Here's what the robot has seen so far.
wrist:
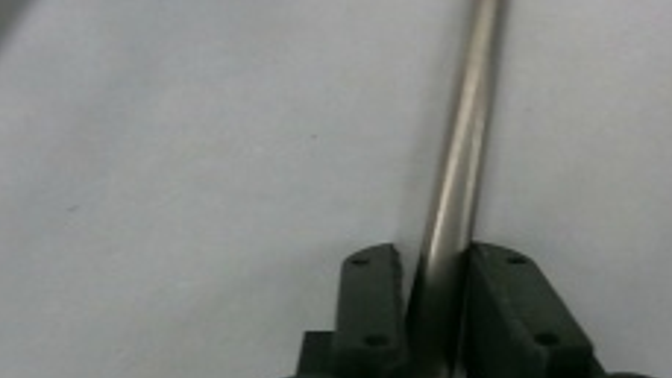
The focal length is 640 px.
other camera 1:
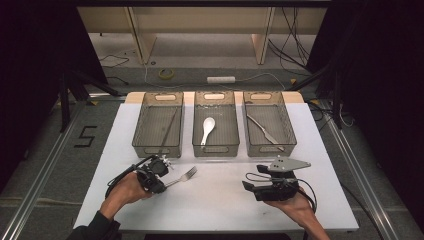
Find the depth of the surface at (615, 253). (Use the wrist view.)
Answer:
10.3 cm
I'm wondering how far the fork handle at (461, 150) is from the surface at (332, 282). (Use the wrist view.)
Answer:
3.1 cm
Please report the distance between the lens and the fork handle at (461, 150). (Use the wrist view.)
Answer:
10.6 cm
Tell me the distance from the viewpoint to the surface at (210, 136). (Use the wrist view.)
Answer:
11.0 cm
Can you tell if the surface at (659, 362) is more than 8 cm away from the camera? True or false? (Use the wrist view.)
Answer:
True
